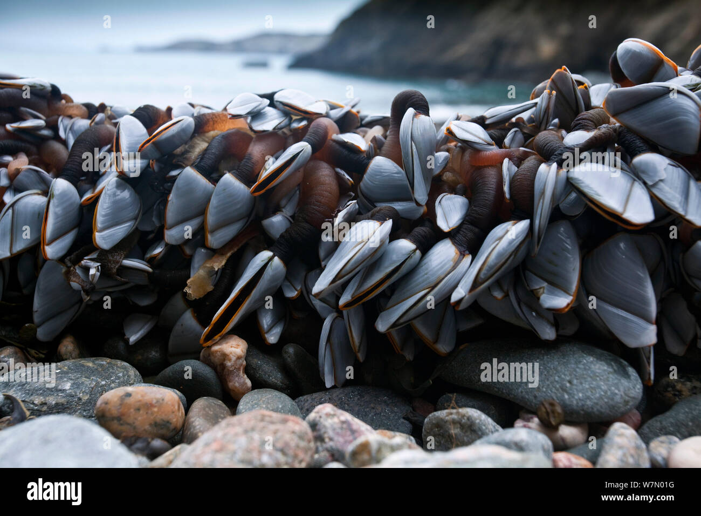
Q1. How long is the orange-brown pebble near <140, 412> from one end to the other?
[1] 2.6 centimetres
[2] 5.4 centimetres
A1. 2

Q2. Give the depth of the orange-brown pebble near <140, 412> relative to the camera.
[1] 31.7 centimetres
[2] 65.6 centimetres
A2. 1

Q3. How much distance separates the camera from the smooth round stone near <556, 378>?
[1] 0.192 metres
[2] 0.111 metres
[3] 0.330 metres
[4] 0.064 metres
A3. 3

